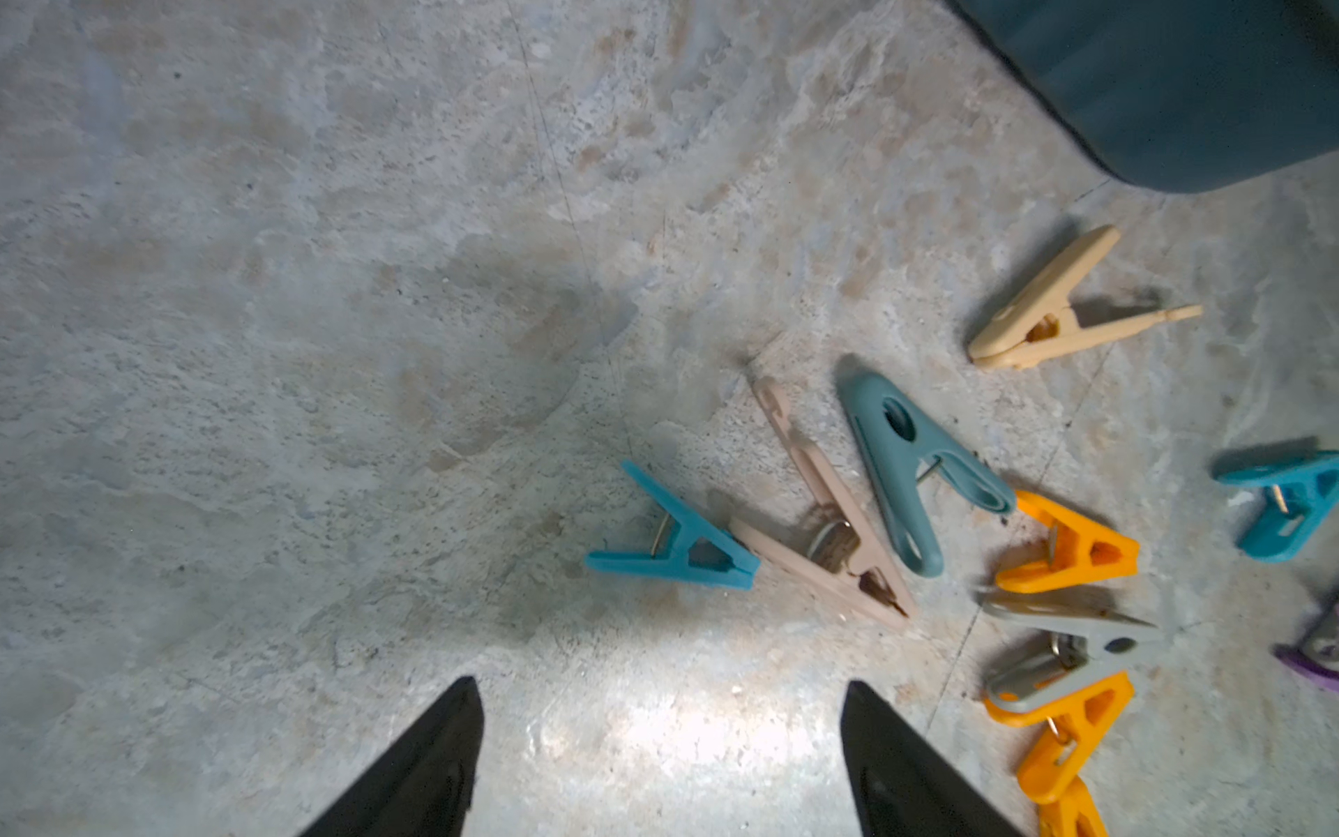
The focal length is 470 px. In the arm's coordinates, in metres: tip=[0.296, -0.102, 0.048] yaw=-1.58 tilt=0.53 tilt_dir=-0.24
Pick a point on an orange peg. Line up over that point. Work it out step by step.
Orange peg: pixel (1095, 553)
Going straight down, the gripper lands at: (642, 618)
Gap right in the image: about 0.151 m
Gap up in the image: about 0.012 m
Image right, in the arm's axes = (cos(yaw), sin(yaw)) = (cos(-1.58), sin(-1.58)) = (-0.009, -1.000)
Image up, in the arm's axes = (-sin(yaw), cos(yaw)) = (1.000, -0.009)
Move = gap right * image right + gap up * image up = 0.151 * (-0.009, -1.000) + 0.012 * (1.000, -0.009) = (0.011, -0.151) m
New position = tip + move = (0.296, -0.102) + (0.011, -0.151) = (0.307, -0.253) m
Length of the move = sqrt(0.011^2 + (-0.151)^2) = 0.151 m
Already lined up (within 0.02 m)? 0.151 >= 0.02, so no
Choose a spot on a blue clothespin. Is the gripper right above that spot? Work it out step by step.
Blue clothespin: pixel (694, 538)
Going straight down, the gripper lands at: (642, 618)
Gap right in the image: about 0.014 m
Gap up in the image: about 0.023 m
Image right, in the arm's axes = (cos(yaw), sin(yaw)) = (cos(-1.58), sin(-1.58)) = (-0.009, -1.000)
Image up, in the arm's axes = (-sin(yaw), cos(yaw)) = (1.000, -0.009)
Move = gap right * image right + gap up * image up = 0.014 * (-0.009, -1.000) + 0.023 * (1.000, -0.009) = (0.023, -0.014) m
New position = tip + move = (0.296, -0.102) + (0.023, -0.014) = (0.319, -0.116) m
Length of the move = sqrt(0.023^2 + (-0.014)^2) = 0.027 m
Lined up (within 0.02 m)? 0.027 >= 0.02, so no
